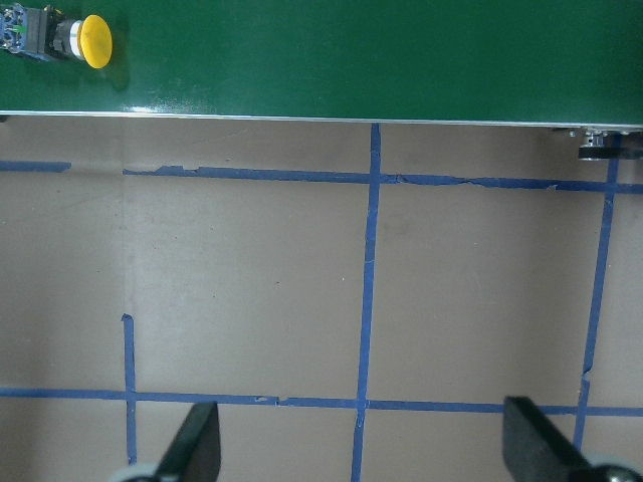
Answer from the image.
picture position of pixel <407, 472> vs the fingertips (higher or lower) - lower
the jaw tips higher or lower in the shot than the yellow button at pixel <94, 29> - lower
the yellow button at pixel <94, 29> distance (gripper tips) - 14 inches
